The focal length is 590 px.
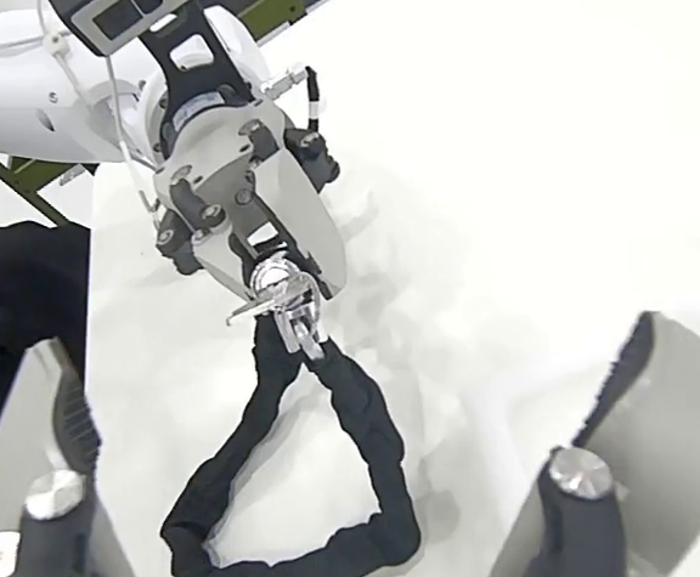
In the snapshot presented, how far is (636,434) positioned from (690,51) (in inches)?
15.11

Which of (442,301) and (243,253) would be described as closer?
(243,253)

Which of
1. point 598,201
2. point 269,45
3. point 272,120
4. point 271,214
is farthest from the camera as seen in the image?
point 269,45

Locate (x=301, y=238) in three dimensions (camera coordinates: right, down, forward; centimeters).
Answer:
(-2.1, -2.1, 23.7)

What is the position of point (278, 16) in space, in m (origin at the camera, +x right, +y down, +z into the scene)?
(-0.125, -0.466, 1.004)

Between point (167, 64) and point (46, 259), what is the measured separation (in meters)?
0.410

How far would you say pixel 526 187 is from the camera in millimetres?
377

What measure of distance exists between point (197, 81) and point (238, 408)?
0.209 m

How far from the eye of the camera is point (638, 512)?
0.079 m

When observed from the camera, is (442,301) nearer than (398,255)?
Yes

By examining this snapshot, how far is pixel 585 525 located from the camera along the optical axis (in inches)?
2.91

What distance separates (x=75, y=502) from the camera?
0.260 feet

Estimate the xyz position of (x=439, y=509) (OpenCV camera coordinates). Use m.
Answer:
(0.046, 0.114, 0.296)

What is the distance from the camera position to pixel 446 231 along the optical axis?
389 mm

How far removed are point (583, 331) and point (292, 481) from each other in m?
0.190

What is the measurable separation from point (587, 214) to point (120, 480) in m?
0.366

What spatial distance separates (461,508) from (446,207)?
0.201 meters

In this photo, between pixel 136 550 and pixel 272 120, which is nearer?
pixel 272 120

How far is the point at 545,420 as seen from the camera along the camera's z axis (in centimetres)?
25.5

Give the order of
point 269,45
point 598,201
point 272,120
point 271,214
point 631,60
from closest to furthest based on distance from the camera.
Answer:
1. point 271,214
2. point 272,120
3. point 598,201
4. point 631,60
5. point 269,45

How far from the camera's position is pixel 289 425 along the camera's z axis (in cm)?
36.6

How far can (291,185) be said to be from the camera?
25.0 cm

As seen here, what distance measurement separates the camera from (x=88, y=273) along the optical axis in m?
0.622
